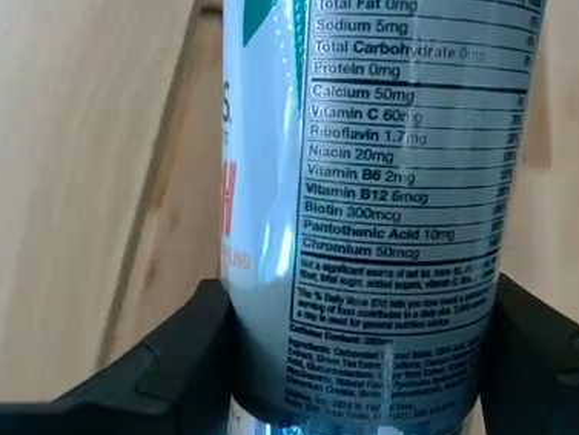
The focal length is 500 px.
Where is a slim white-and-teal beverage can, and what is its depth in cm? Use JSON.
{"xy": [383, 199], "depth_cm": 7.6}
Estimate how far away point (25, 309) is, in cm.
16.9
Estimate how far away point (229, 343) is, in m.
0.074
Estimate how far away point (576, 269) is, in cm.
33.1
